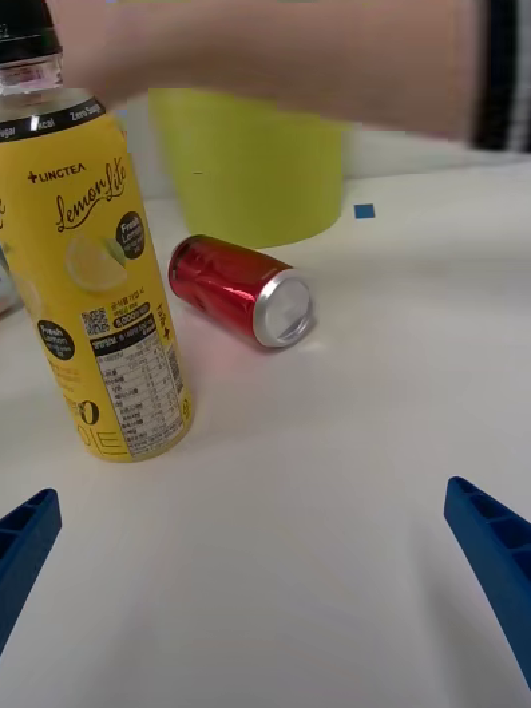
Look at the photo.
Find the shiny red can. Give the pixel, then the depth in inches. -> 234,291, 13.0 in
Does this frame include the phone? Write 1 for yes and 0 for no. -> 0
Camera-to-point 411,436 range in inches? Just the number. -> 10.5
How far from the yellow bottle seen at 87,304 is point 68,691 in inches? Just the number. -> 5.7
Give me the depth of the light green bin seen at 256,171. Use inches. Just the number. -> 17.1
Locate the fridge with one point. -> Fridge not found.
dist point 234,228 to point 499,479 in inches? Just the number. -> 12.5
